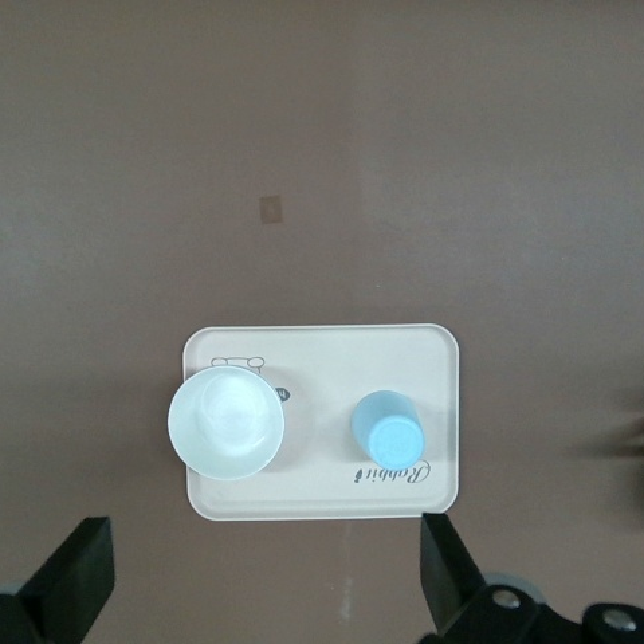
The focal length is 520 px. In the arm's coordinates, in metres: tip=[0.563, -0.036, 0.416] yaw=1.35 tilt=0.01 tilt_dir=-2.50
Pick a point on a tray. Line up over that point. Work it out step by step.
Tray: at (319, 368)
Spot straight below the gripper: (297, 353)
Offset right in the picture ≈ 0.024 m
Offset up in the picture ≈ -0.017 m
Picture right, in the arm's axes = (cos(yaw), sin(yaw)) = (cos(1.35), sin(1.35)) = (0.219, 0.976)
Picture up, in the arm's axes = (-sin(yaw), cos(yaw)) = (-0.976, 0.219)
Move = offset right * picture right + offset up * picture up = 0.024 * (0.219, 0.976) + (-0.017) * (-0.976, 0.219) = (0.022, 0.020) m
Goal = tip + move = (0.563, -0.036) + (0.022, 0.020) = (0.585, -0.016) m
Length of the move = sqrt(0.022^2 + 0.020^2) = 0.030 m
Lined up before the move (within 0.02 m)? 0.030 >= 0.02, so no
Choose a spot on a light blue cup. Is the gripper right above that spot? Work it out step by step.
Light blue cup: at (385, 423)
Spot straight below the gripper: (297, 353)
Offset right in the picture ≈ 0.085 m
Offset up in the picture ≈ -0.059 m
Picture right, in the arm's axes = (cos(yaw), sin(yaw)) = (cos(1.35), sin(1.35)) = (0.219, 0.976)
Picture up, in the arm's axes = (-sin(yaw), cos(yaw)) = (-0.976, 0.219)
Move = offset right * picture right + offset up * picture up = 0.085 * (0.219, 0.976) + (-0.059) * (-0.976, 0.219) = (0.076, 0.070) m
Goal = tip + move = (0.563, -0.036) + (0.076, 0.070) = (0.639, 0.034) m
Length of the move = sqrt(0.076^2 + 0.070^2) = 0.103 m
Lined up (within 0.02 m)? 0.103 >= 0.02, so no
